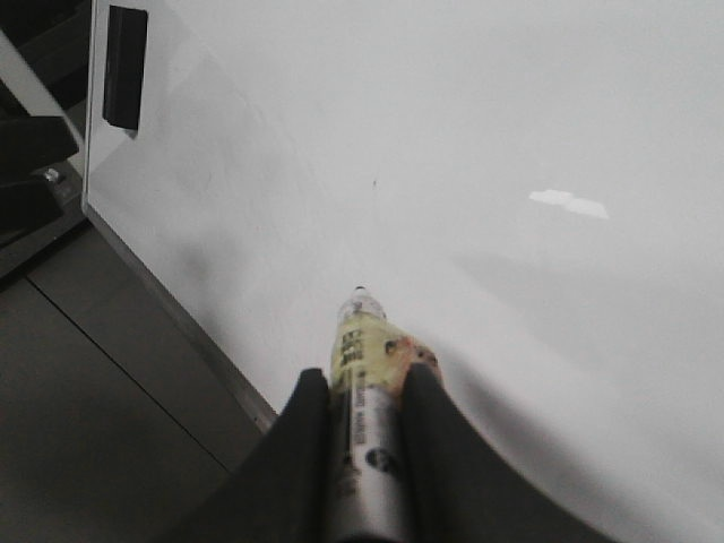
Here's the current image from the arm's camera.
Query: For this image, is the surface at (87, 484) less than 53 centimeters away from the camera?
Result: no
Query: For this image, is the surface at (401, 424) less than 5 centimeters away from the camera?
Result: no
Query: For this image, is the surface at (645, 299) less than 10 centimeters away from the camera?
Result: no
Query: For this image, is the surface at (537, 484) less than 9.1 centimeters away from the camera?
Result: no
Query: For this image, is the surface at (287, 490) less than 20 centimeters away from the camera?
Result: yes
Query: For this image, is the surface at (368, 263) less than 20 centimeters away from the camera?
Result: no
